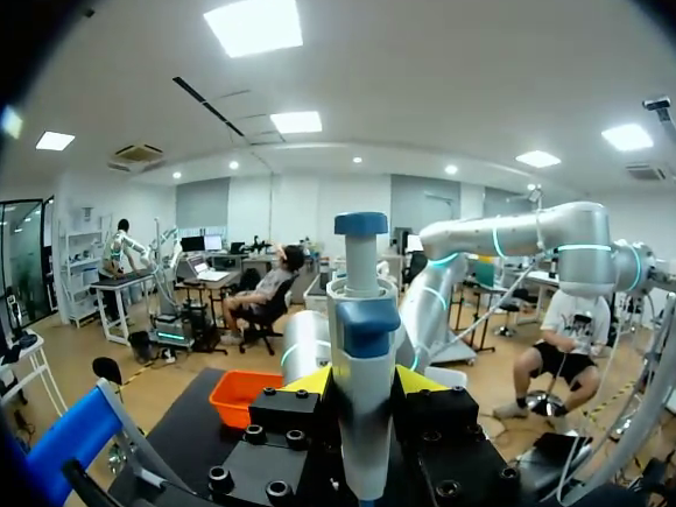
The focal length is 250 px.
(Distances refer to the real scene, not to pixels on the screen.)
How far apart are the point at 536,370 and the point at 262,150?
4401 mm

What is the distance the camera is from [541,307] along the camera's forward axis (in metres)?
3.23

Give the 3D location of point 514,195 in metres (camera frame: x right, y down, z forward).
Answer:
(4.599, -1.675, 5.226)

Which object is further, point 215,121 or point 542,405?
point 215,121

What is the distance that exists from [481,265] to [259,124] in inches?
126.96

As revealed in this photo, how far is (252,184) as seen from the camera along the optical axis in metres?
5.35

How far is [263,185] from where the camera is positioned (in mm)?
5350

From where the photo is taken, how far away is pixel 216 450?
1.227ft

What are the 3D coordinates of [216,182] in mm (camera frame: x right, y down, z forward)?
(-2967, -1760, 5331)

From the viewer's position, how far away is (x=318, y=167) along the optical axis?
4919 mm

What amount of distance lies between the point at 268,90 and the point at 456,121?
2.18 metres

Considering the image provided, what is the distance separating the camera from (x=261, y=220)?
213.05 inches

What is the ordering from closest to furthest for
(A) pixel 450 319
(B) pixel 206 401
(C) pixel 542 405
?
(B) pixel 206 401 → (C) pixel 542 405 → (A) pixel 450 319

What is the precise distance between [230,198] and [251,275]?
8.589 ft

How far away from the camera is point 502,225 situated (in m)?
0.45

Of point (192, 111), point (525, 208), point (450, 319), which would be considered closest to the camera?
point (192, 111)

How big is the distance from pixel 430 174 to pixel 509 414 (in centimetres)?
487.7

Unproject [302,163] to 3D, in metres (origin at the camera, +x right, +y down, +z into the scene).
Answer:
(-0.723, -1.779, 4.655)

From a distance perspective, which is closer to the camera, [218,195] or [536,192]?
[536,192]

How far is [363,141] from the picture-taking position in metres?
3.61

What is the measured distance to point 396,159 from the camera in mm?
4149

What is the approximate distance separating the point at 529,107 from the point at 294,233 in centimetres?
480.6

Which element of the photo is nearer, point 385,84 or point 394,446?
point 394,446
